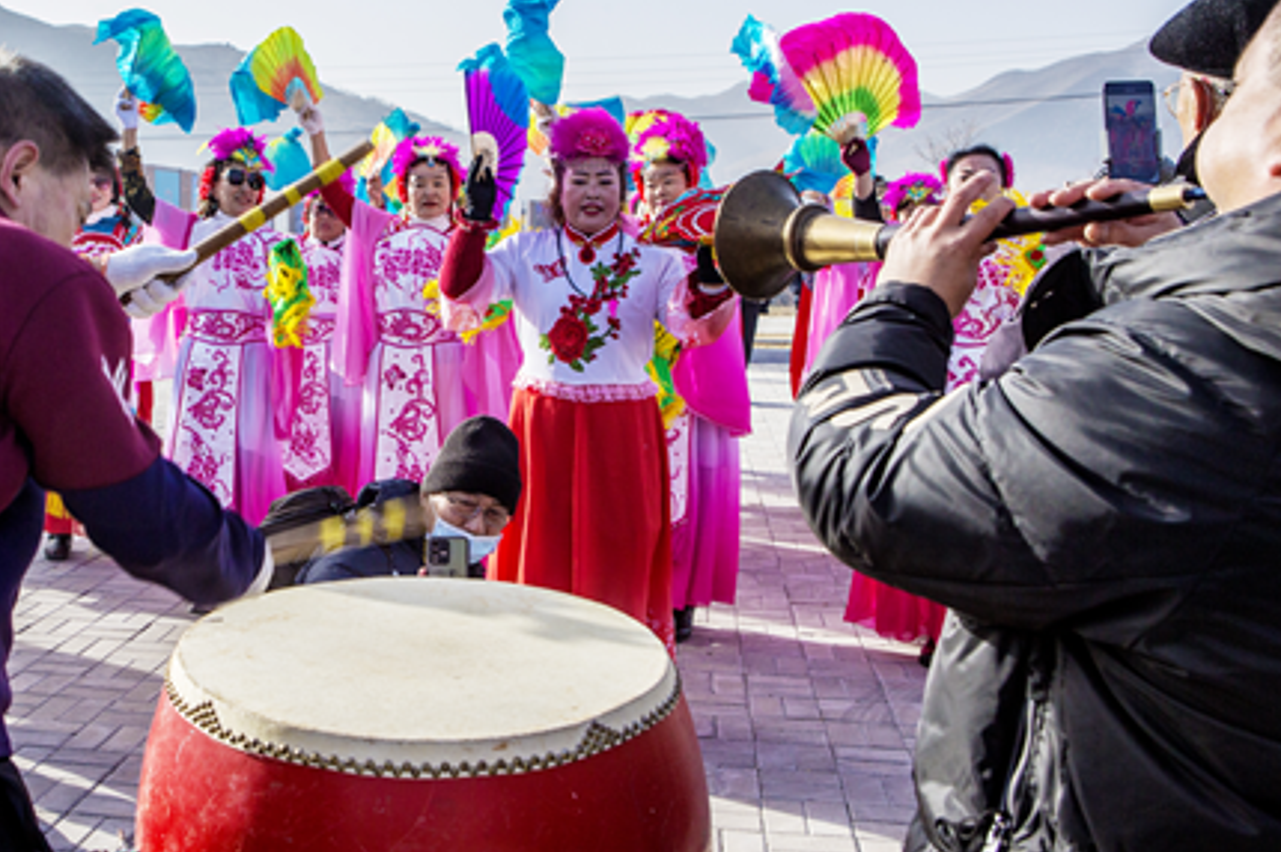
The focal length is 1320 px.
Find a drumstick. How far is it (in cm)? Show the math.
Position in the image: (272, 207)
Opposite edges: (123, 302), (370, 144)
Size in pixels = sqrt((370 - 123)^2 + (302 - 144)^2) = 293 px
Actual size: about 36.0 cm
Depth = focal length * actual size / size in pixels = 1320 * 36.0 / 293 = 162.2 cm
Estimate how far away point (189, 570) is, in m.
1.11
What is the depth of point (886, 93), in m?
2.37
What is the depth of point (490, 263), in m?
2.19
